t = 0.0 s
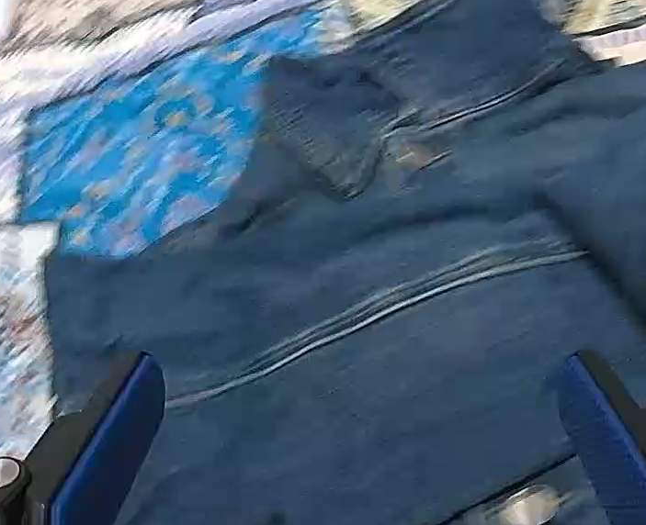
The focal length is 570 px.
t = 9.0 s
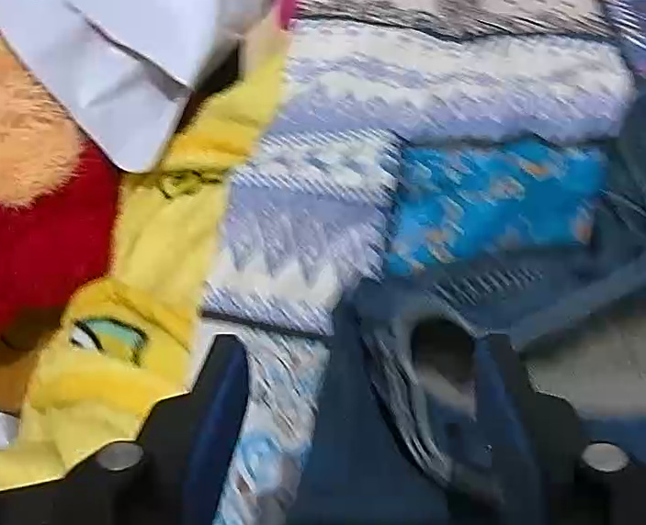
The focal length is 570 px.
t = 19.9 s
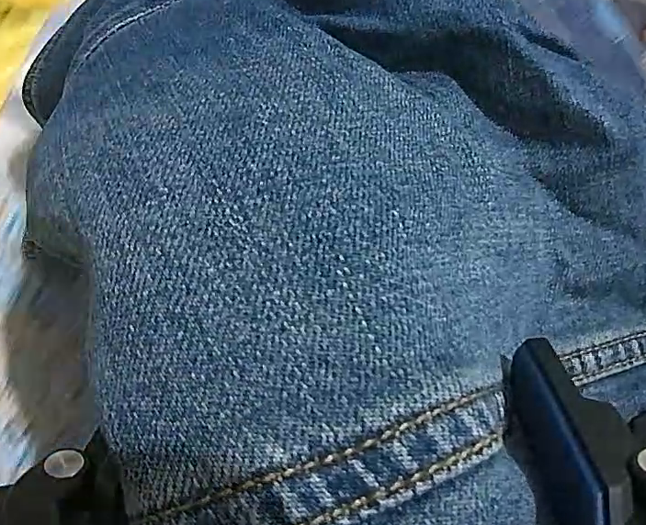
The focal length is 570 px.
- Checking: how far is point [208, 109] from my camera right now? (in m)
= 0.115
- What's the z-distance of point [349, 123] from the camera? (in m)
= 0.117
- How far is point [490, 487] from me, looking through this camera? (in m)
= 0.092
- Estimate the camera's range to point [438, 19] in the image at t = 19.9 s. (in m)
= 0.136
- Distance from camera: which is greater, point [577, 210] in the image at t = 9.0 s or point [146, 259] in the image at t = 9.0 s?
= point [146, 259] in the image at t = 9.0 s
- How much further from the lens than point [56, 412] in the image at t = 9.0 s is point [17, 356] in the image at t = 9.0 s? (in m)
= 0.109
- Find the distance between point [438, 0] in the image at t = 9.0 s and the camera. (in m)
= 0.367
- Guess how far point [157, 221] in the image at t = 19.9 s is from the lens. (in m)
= 0.105
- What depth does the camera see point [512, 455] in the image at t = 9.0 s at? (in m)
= 0.088
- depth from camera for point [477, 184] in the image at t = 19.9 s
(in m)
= 0.124
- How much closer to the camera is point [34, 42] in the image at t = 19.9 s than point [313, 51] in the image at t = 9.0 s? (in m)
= 0.058
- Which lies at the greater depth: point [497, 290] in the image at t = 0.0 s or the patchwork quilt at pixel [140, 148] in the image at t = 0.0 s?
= patchwork quilt at pixel [140, 148] in the image at t = 0.0 s
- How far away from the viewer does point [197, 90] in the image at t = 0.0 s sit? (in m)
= 0.385
